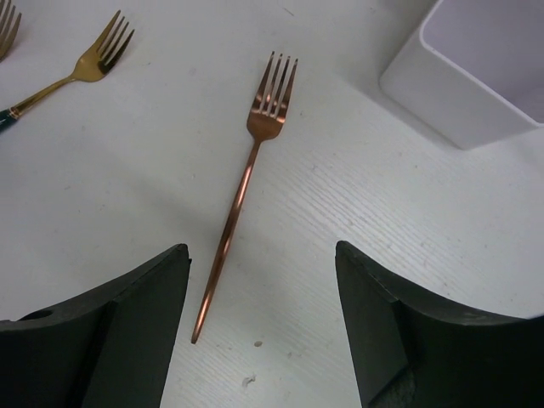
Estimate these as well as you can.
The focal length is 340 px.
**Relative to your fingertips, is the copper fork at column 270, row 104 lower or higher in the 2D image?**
higher

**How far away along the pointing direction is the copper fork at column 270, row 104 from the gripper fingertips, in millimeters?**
139

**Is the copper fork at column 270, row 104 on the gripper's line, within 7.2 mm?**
no

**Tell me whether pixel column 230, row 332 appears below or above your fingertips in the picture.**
below

